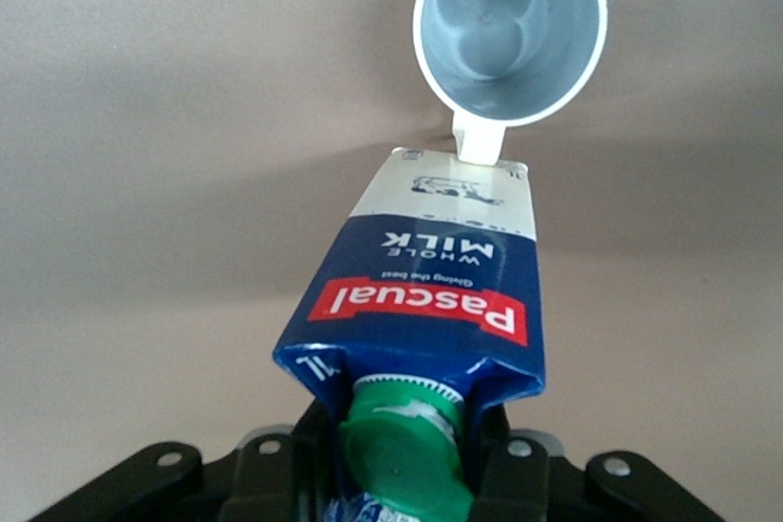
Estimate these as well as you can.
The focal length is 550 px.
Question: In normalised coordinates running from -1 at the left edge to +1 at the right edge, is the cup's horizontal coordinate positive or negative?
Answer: positive

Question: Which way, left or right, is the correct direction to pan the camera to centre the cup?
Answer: right

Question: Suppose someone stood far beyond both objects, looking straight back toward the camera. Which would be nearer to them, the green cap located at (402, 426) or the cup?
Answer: the cup

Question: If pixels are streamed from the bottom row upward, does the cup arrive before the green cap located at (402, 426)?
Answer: no

